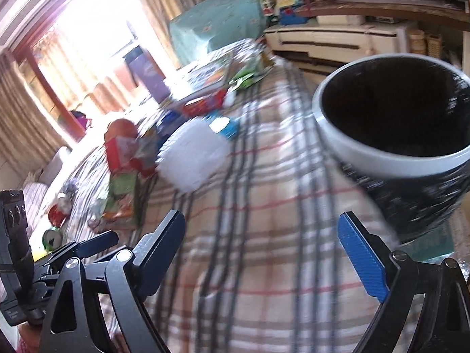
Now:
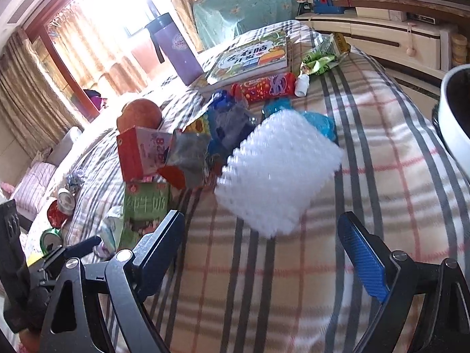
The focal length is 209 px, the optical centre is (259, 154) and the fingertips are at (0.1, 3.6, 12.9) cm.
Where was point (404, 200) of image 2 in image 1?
[272, 167]
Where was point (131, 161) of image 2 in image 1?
[113, 158]
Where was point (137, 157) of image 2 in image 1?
[117, 156]
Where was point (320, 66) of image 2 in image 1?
[242, 82]
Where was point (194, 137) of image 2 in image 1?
[149, 141]
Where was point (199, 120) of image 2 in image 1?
[151, 131]
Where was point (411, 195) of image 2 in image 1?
[278, 163]
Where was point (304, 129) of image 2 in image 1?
[201, 129]
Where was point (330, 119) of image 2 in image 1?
[236, 121]
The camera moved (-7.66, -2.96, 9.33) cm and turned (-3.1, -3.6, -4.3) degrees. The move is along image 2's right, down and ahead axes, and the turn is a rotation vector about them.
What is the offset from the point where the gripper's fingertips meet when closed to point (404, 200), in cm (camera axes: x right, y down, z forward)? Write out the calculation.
Match in image 1: (272, 167)
Lens distortion: too large to triangulate
Depth ≈ 11.8 cm
Right of the camera ≈ 10.1 cm
Down from the camera ≈ 3.2 cm
Offset = (right, down, depth) - fingertips = (10.1, 3.2, 11.8) - (0.1, 3.6, 12.9) = (10.0, -0.4, -1.1) cm
If I closed now, would that point be between the fingertips? no
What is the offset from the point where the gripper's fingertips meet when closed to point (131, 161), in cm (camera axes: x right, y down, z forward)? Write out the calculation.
Match in image 1: (113, 158)
Lens distortion: too large to triangulate
Depth ≈ 16.9 cm
Right of the camera ≈ -12.0 cm
Down from the camera ≈ 0.6 cm
Offset = (right, down, depth) - fingertips = (-12.0, 0.6, 16.9) - (0.1, 3.6, 12.9) = (-12.1, -3.0, 4.0) cm
If I closed now, would that point be between the fingertips? no
